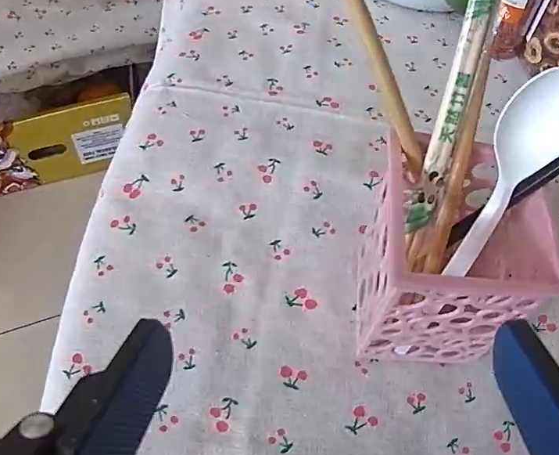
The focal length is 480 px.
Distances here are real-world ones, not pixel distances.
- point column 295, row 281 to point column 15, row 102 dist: 18.8 inches.
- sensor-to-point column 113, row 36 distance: 21.5 inches.
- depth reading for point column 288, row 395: 9.3 inches.
